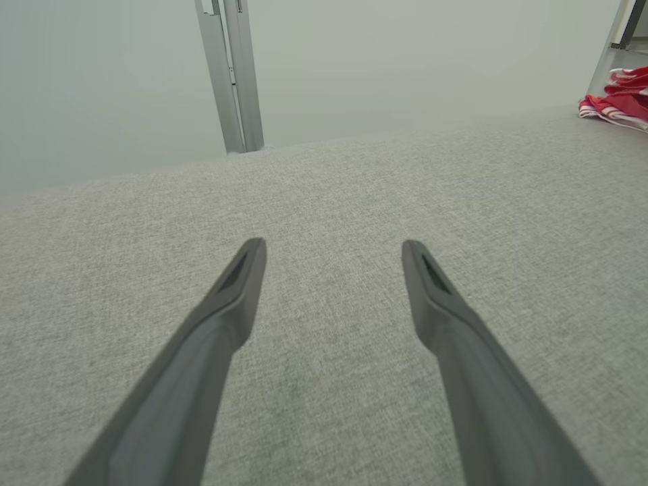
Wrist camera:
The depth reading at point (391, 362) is 13.4 cm.
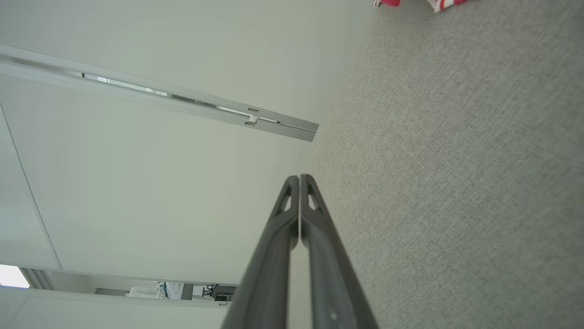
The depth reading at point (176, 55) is 61.9 cm.
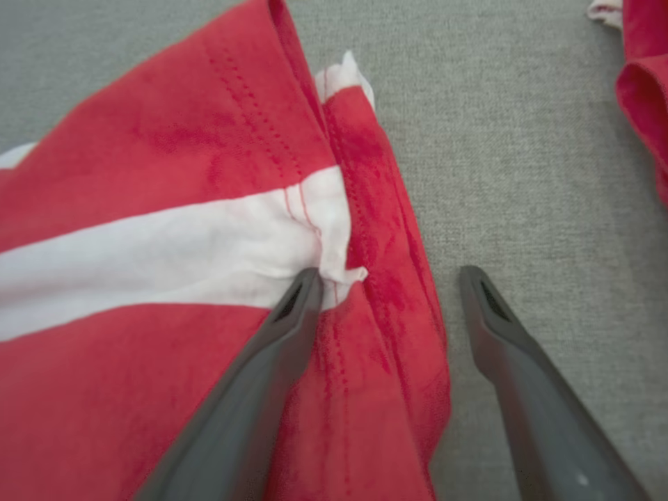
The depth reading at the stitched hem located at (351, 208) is 10.3 cm.
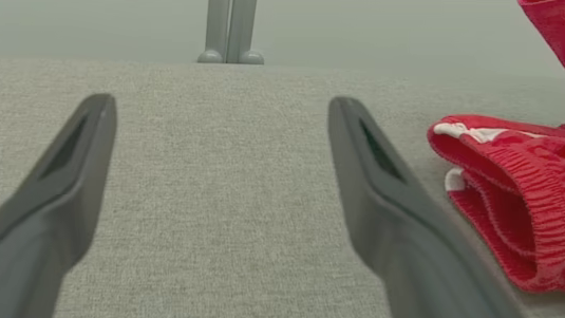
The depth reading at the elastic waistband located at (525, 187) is 27.7 cm.
